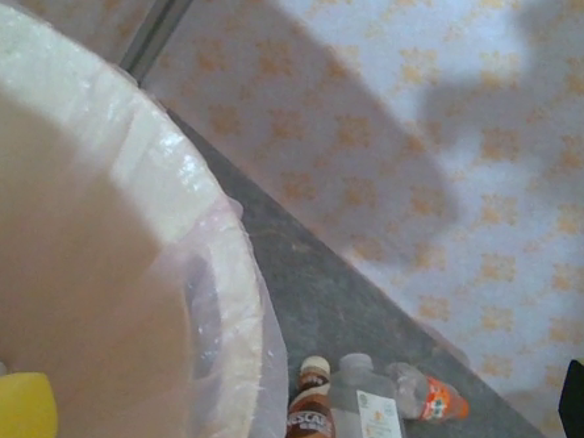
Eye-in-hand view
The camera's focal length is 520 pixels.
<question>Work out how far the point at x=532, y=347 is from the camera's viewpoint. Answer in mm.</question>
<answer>786 millimetres.</answer>
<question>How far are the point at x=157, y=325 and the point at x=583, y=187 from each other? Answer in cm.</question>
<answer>My estimate is 57.7 centimetres.</answer>
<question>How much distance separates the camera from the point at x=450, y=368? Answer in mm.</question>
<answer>I'd estimate 805 millimetres.</answer>
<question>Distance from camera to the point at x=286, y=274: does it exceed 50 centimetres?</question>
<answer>yes</answer>
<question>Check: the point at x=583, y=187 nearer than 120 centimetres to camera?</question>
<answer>yes</answer>
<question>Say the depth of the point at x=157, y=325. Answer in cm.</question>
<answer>Roughly 26.6 centimetres.</answer>
